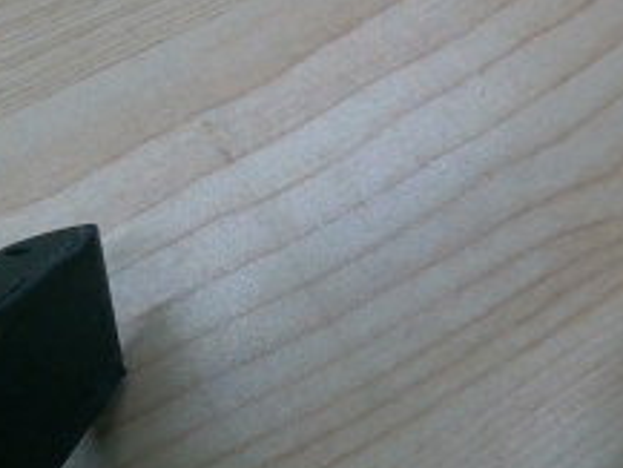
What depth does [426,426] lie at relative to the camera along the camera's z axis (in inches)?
3.62

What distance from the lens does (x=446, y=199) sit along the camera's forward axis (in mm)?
108

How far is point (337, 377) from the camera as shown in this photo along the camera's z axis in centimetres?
9.7

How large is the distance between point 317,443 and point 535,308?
0.135ft

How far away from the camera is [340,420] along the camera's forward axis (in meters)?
0.094

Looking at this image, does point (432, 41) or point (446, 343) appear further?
point (432, 41)

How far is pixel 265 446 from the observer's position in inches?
3.67

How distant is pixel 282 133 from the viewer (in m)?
0.117

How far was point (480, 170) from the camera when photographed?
110 millimetres

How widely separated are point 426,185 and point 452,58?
0.029 meters

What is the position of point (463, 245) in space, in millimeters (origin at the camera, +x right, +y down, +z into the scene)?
(26, 2, 104)

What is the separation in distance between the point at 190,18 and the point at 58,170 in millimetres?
40

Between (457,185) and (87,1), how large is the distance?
0.084 metres

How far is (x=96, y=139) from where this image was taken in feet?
0.393

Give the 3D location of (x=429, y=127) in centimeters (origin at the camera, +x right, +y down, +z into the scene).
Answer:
(2.2, -2.0, 11.5)

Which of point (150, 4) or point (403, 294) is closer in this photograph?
point (403, 294)

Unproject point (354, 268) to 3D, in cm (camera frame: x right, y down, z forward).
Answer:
(0.7, 0.6, 10.4)

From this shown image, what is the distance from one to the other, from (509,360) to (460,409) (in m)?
0.011

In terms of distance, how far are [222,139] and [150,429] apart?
52 millimetres

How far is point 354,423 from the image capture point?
0.306 feet

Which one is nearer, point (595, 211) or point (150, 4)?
point (595, 211)
